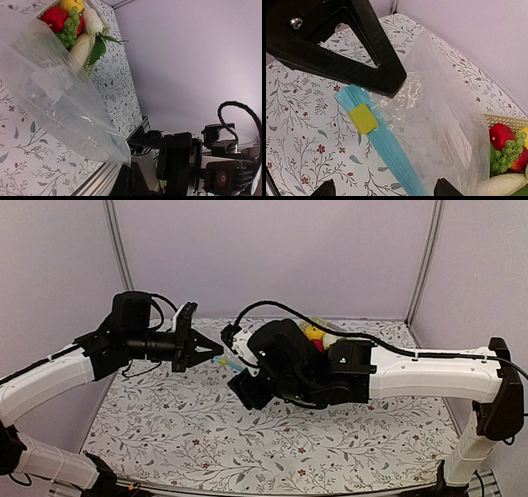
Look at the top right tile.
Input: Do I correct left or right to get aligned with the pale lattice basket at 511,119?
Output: Right
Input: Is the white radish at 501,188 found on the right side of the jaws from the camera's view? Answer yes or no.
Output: Yes
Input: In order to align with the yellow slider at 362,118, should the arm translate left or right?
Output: Left
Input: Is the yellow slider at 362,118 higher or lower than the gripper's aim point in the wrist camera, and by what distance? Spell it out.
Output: Up: four centimetres
